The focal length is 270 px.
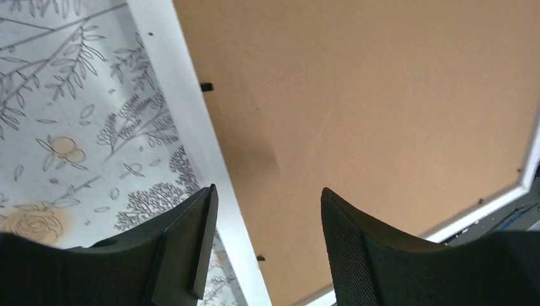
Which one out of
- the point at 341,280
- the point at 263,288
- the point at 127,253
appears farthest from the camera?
the point at 263,288

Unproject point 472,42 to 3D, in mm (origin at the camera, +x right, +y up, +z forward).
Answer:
(159, 90, 215)

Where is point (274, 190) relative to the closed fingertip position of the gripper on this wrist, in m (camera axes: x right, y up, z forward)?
(0.004, -0.004, 0.036)

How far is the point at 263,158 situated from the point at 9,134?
130 mm

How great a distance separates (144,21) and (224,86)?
0.047 metres

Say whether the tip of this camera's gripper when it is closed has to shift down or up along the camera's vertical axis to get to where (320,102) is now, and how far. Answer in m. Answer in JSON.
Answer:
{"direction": "up", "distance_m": 0.053}

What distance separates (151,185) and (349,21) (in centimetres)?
15.7

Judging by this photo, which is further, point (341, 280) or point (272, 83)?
point (272, 83)

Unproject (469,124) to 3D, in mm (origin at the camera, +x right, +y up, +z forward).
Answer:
(181, 29, 247)

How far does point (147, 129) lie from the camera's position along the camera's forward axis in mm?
157

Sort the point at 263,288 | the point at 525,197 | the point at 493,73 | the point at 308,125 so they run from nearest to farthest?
the point at 308,125, the point at 263,288, the point at 493,73, the point at 525,197

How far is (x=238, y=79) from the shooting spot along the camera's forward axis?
149mm

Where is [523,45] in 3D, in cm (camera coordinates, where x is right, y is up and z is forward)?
(22.3, 9.8, 24.1)

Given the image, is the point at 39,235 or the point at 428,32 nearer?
the point at 39,235

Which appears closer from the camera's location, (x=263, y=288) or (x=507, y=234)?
(x=507, y=234)

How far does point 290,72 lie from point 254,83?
0.023 metres

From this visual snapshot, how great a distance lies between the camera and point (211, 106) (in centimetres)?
14.9

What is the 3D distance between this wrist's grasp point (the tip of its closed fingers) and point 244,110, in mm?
47

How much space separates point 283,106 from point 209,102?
45 mm

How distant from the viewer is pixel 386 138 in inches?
8.29

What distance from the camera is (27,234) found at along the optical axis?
150mm

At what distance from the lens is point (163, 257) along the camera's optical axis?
0.257 feet

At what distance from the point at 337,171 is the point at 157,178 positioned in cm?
12.4

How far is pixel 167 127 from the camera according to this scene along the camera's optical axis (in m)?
0.161

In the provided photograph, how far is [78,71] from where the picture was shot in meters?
0.134

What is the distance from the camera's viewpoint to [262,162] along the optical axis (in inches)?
6.87

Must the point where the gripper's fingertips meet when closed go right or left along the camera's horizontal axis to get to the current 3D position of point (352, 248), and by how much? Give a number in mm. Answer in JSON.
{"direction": "right", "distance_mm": 29}
